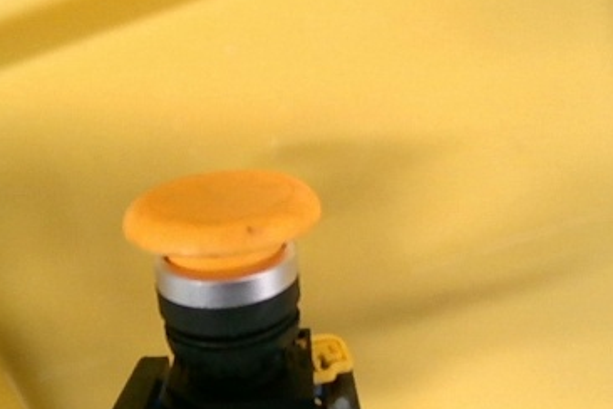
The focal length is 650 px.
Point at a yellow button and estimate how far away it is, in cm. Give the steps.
Position in the image: (218, 223)
Opposite edges: (126, 235), (319, 212)
Size in pixels = sqrt((319 - 126)^2 + (235 - 212)^2) = 194 px
Actual size: about 3.8 cm
Distance from the camera = focal length * actual size / size in pixels = 650 * 3.8 / 194 = 12.7 cm
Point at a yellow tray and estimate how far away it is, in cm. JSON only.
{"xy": [493, 5], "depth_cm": 16.4}
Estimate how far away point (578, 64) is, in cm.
17.0
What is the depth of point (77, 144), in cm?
16.9
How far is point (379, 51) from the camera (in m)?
0.166
